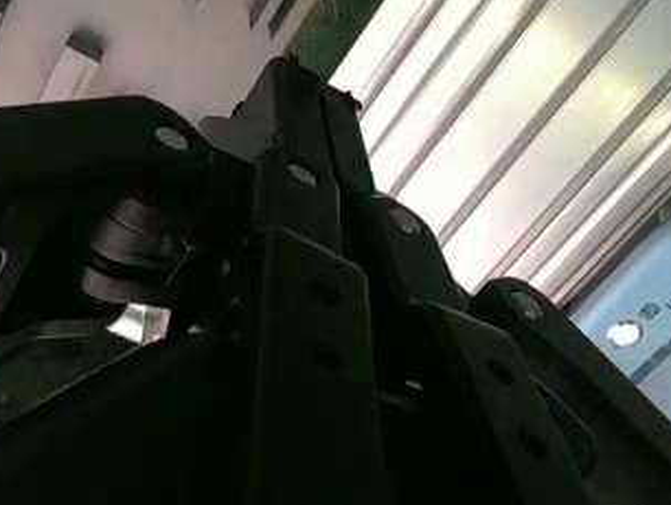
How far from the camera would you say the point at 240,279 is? Looking through the camera, the point at 240,279 is about 0.098 m away.
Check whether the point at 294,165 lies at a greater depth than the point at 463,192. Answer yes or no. No.
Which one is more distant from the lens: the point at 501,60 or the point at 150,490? Measured from the camera, the farther of the point at 501,60 and the point at 150,490 is the point at 501,60.
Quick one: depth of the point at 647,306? The photo places the point at 647,306 at a depth of 0.462 m.
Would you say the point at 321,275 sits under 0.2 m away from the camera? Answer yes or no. Yes.
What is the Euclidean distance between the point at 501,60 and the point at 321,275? Going straight from the point at 501,60 to the point at 321,275 covers 0.335 m.
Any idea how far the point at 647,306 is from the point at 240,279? Straight-line distance, the point at 647,306 to the point at 240,279: 0.401 m.
